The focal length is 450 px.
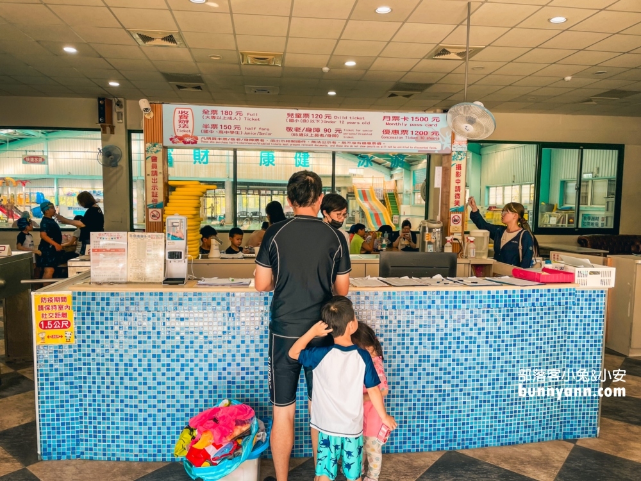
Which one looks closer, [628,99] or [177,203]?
[177,203]

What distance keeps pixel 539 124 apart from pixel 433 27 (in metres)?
5.29

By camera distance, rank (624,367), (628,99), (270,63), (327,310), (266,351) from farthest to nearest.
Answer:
1. (628,99)
2. (270,63)
3. (624,367)
4. (266,351)
5. (327,310)

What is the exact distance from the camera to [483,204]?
9.82 metres

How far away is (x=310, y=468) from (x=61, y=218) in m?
5.58

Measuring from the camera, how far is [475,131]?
380 centimetres

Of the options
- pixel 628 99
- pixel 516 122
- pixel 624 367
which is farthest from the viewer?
pixel 516 122

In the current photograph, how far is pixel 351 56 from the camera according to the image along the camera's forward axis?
539 centimetres

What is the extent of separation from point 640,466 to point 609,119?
8.28m

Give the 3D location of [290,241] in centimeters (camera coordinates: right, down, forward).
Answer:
(-14, 0, 211)

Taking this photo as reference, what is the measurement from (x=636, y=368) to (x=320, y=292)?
377cm

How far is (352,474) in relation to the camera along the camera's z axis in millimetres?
2035

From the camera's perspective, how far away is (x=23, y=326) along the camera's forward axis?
4.18 meters

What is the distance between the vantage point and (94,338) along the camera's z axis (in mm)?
2475

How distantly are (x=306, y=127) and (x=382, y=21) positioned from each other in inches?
49.6

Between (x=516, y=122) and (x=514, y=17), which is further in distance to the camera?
(x=516, y=122)

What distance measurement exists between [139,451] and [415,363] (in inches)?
65.5

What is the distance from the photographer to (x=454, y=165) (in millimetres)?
4676

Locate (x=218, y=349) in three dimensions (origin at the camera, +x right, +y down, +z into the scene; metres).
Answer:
(-0.58, 0.62, 2.52)

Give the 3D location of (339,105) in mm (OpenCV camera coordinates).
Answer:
(343, -2444, 8070)

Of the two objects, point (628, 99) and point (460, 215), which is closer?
point (460, 215)

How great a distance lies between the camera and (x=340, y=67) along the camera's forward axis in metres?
5.80

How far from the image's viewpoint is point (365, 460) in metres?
2.45
